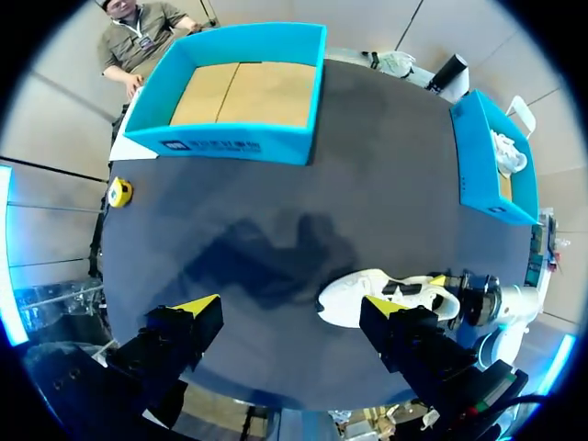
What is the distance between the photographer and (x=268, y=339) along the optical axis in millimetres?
372

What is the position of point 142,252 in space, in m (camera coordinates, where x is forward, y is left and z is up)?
(0.384, 0.379, -0.069)

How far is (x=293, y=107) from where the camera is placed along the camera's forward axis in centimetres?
36.8

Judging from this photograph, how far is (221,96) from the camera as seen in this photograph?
37.3cm

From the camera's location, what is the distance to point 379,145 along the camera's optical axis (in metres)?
0.367

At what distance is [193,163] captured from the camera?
0.379 metres

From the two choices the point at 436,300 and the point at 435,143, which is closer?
the point at 436,300

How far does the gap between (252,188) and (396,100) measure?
0.421 metres

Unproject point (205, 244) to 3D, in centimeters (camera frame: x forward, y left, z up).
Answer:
(37.8, 18.2, -4.1)

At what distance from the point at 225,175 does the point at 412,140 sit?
1.430ft

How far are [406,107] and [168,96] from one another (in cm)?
60.4

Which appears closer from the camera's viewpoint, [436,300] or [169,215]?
[436,300]

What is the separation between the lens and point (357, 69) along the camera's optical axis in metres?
0.368

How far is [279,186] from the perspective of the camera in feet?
1.224

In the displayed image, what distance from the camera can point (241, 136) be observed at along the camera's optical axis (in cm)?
26.4

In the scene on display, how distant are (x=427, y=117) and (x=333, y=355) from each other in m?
0.641

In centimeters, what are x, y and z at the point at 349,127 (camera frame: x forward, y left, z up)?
(36.9, -12.4, 21.1)

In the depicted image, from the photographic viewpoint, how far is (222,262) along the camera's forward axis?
376 millimetres

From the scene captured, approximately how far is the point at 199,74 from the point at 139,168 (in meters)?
0.309

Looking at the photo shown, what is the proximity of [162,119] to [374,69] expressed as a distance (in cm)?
57.1
